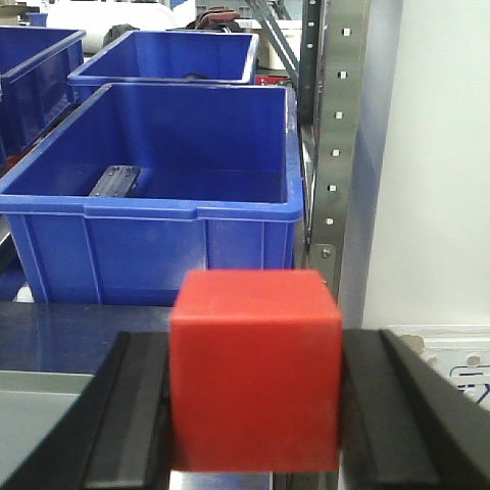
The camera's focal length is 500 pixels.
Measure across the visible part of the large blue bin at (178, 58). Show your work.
Real size ≈ 37.2 cm
Edges: (77, 68), (255, 51)
Apparent size = sqrt((255 - 77)^2 + (68 - 51)^2) = 179 px
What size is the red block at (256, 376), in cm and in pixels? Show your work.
Real size ≈ 4.2 cm
Edges: (256, 271), (256, 471)
Apparent size = 471 - 271 = 200 px
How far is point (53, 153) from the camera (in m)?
0.673
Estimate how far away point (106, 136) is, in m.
0.869
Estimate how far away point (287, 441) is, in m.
0.102
